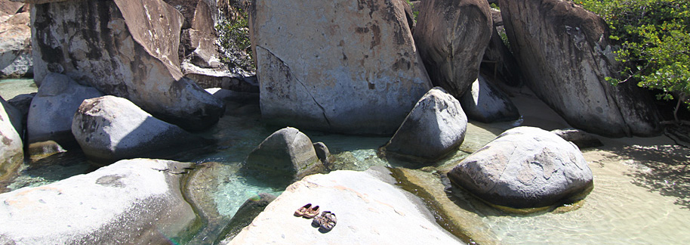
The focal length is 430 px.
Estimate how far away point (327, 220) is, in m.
3.086
